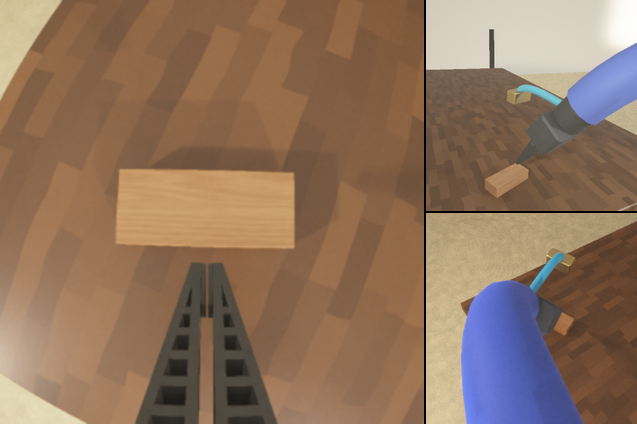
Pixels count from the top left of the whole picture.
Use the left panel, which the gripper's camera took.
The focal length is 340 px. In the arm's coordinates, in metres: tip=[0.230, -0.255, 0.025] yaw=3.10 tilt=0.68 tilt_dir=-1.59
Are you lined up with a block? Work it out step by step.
Block: pixel (206, 209)
Where the gripper would land if it went straight down: (208, 263)
Gap right in the image: about -0.001 m
Gap up in the image: about 0.029 m
Image right, in the arm's axes = (cos(yaw), sin(yaw)) = (cos(3.10), sin(3.10)) = (-0.999, 0.042)
Image up, in the arm's axes = (-sin(yaw), cos(yaw)) = (-0.042, -0.999)
Move = gap right * image right + gap up * image up = -0.001 * (-0.999, 0.042) + 0.029 * (-0.042, -0.999) = (0.000, -0.029) m
Target = tip + move = (0.230, -0.255) + (0.000, -0.029) = (0.230, -0.284) m
Length of the move = sqrt(0.000^2 + (-0.029)^2) = 0.029 m
Lined up (within 0.02 m)? 0.029 >= 0.02, so no
